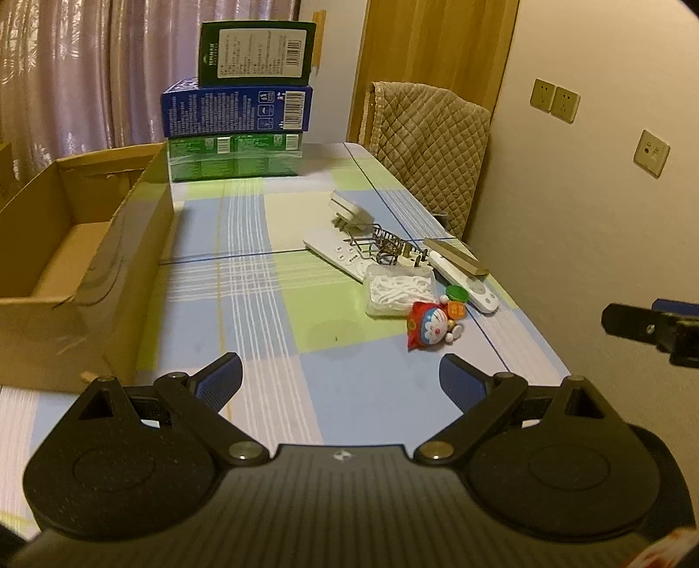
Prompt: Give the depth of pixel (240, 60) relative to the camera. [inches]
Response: Around 18.0 inches.

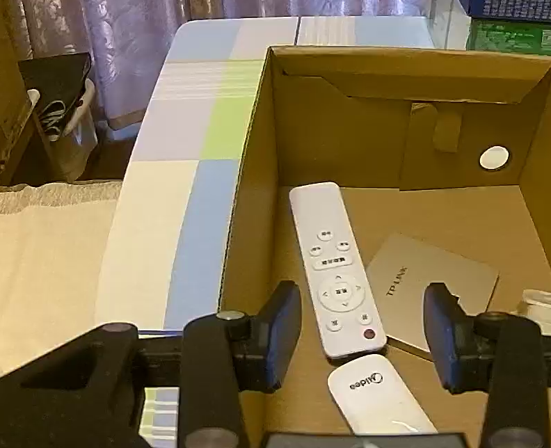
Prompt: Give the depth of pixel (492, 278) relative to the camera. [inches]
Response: Around 13.4 inches.

